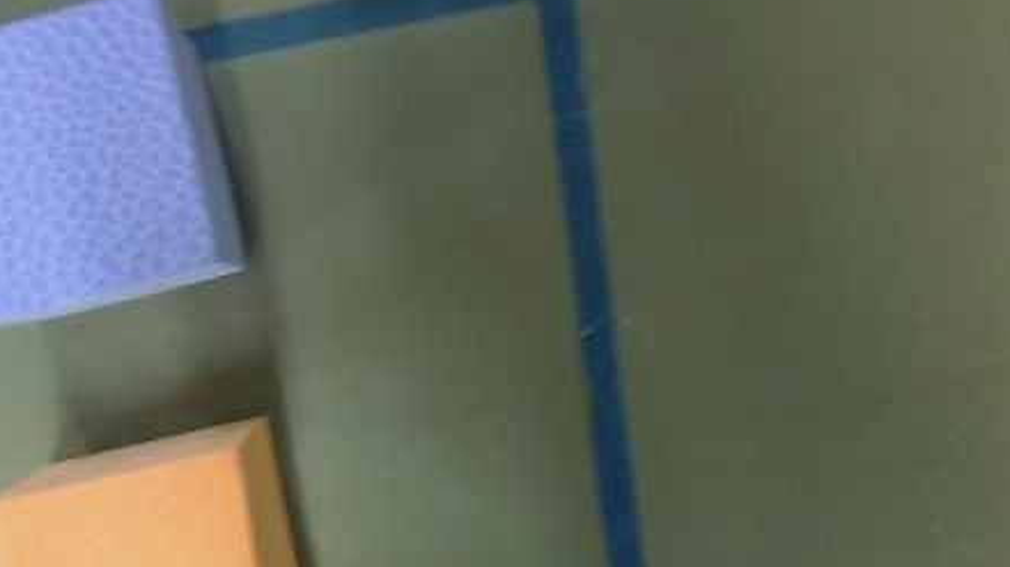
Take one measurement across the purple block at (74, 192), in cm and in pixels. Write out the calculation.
Real size ≈ 6.0 cm
Opposite edges: (29, 19), (103, 303)
Apparent size = √((103 − 29)² + (303 − 19)²) = 293 px
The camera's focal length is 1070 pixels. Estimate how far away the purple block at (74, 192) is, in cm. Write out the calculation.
Depth = focal length × real size ÷ apparent size = 1070 × 6.0 ÷ 293 = 21.9 cm
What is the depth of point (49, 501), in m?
0.238
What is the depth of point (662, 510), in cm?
30.0
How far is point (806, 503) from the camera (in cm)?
30.0
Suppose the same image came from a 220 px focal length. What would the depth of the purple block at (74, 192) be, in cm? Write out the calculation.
Depth = focal length × real size ÷ apparent size = 220 × 6.0 ÷ 293 = 4.5 cm
